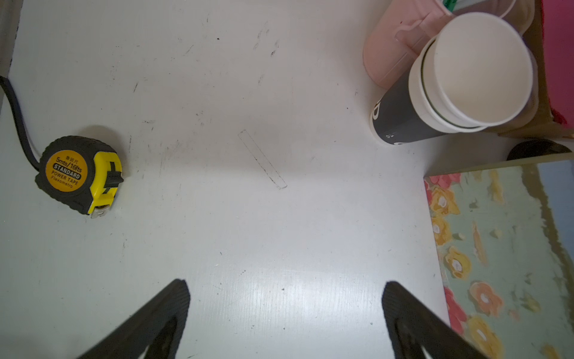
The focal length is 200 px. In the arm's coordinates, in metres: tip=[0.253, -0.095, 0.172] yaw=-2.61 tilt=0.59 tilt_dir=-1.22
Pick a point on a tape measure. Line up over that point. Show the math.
Tape measure: pixel (78, 167)
Going straight down, the gripper lands at: (268, 238)
Offset right in the picture ≈ -0.201 m
Offset up in the picture ≈ 0.076 m
Picture right, in the arm's axes = (cos(yaw), sin(yaw)) = (cos(-2.61), sin(-2.61)) = (-0.862, -0.507)
Picture up, in the arm's axes = (-sin(yaw), cos(yaw)) = (0.507, -0.862)
Move = offset right × picture right + offset up × picture up = -0.201 × (-0.862, -0.507) + 0.076 × (0.507, -0.862) = (0.212, 0.036) m
Target = tip + move = (0.253, -0.095) + (0.212, 0.036) = (0.465, -0.059) m
Distance to move = √(0.212² + 0.036²) = 0.215 m
Already lined up (within 0.02 m)? 0.215 ≥ 0.02, so no
